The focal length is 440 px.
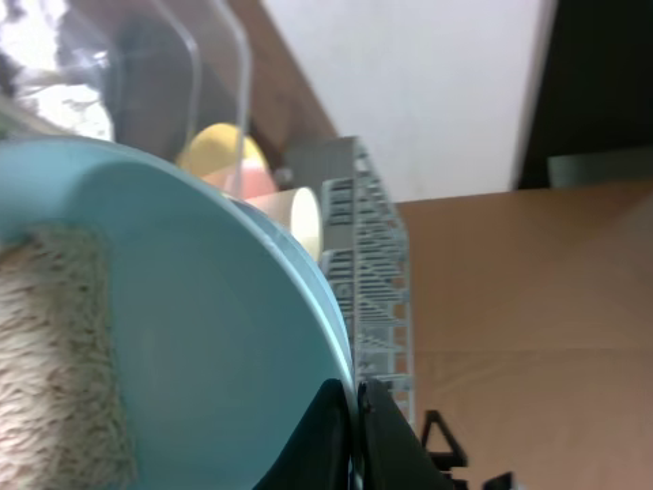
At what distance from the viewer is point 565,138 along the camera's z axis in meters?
0.98

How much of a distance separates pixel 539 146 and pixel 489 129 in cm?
22.2

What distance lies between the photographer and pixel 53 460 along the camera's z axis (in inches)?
4.83

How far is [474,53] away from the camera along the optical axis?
0.66 metres

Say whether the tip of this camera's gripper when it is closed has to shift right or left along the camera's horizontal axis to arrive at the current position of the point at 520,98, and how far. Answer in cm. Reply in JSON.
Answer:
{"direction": "right", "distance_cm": 34.4}

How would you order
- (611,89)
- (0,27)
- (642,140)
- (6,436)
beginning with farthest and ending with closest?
(642,140), (611,89), (0,27), (6,436)

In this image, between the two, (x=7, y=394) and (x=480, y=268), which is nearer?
(x=7, y=394)

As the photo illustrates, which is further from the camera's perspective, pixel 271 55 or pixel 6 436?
pixel 271 55

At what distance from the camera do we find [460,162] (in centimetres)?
99.6

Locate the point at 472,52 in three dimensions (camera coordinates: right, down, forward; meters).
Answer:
(0.223, -0.293, 0.659)

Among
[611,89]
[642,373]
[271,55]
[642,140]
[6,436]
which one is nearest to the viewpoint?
[6,436]

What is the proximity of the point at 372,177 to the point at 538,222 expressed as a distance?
0.57 metres

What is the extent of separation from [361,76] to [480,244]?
57.4cm

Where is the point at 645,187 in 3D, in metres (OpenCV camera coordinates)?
(0.777, -0.141, 1.029)

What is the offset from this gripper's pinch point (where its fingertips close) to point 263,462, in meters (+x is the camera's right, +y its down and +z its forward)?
(-0.022, 0.030, 0.035)

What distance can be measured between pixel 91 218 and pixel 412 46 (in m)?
0.63

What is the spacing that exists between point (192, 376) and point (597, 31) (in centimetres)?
82.0

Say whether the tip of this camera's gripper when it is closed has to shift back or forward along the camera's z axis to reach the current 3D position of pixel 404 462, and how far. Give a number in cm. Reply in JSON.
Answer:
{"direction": "back", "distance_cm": 3.6}

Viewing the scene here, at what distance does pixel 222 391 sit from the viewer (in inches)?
5.23

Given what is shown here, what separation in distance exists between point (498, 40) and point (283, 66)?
1.038ft

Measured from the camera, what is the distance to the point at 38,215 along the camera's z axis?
11.4 centimetres

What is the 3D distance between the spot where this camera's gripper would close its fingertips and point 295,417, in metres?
0.04

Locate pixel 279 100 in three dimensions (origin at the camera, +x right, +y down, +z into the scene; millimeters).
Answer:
(-63, -198, 607)

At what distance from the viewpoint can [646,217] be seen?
1008mm

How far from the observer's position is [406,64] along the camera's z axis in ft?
2.25

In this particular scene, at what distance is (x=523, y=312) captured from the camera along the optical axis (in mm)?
1022
